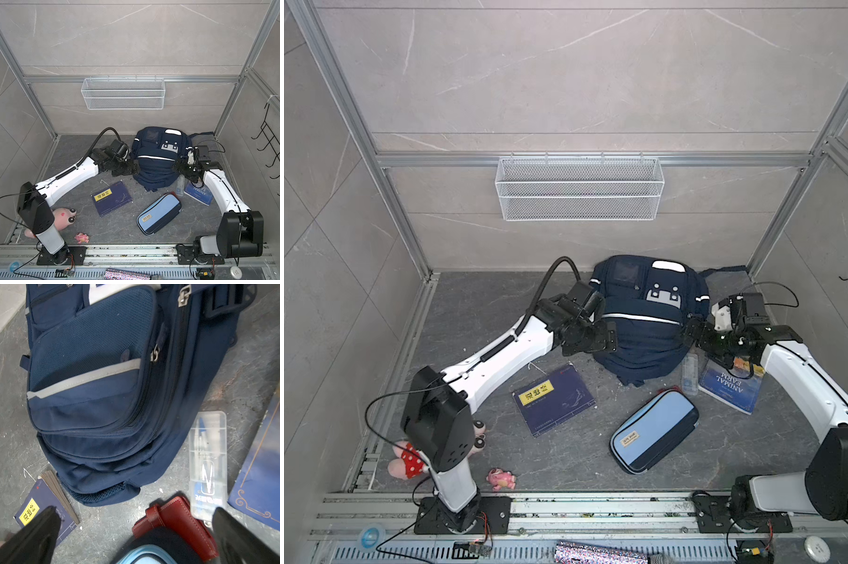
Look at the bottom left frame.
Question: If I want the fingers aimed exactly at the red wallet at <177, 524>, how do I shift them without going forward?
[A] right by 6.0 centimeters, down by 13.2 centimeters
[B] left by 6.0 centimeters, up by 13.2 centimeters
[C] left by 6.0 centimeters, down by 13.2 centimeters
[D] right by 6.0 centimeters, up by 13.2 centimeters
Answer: A

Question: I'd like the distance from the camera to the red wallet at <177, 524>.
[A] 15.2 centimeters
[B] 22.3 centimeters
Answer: B

